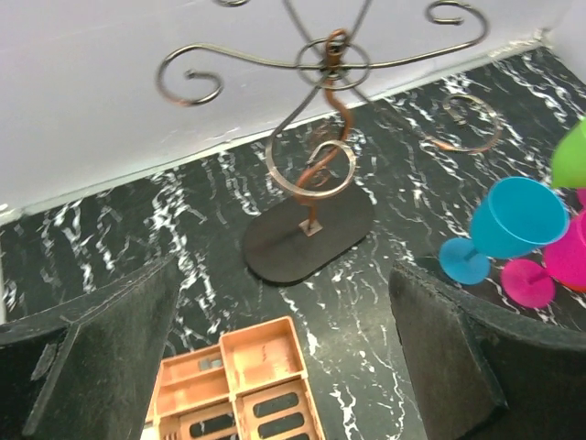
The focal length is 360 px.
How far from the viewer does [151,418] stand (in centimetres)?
36.6

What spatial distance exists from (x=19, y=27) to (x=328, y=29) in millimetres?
406

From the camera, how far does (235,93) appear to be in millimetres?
584

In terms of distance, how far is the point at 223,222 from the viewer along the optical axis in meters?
0.569

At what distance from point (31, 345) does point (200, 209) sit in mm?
524

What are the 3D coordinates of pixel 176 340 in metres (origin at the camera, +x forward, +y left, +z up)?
(0.486, 0.150, -0.160)

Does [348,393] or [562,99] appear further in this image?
[562,99]

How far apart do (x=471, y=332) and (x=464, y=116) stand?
0.697 m

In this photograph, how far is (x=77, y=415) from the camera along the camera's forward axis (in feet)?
0.260

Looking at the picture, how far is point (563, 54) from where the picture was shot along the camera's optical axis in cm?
78.7

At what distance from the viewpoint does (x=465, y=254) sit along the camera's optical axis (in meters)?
0.542

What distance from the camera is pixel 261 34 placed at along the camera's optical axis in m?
0.519

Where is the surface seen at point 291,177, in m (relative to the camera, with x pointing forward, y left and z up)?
(0.610, -0.009, 0.076)

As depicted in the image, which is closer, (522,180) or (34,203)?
(522,180)

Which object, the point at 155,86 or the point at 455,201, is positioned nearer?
the point at 155,86

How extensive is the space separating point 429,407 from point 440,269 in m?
0.467

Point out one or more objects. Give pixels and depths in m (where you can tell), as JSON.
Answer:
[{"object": "blue glass", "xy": [513, 220]}, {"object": "crate", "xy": [238, 385]}, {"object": "rack", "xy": [320, 110], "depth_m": 0.672}]

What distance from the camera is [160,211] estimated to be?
1.897 feet
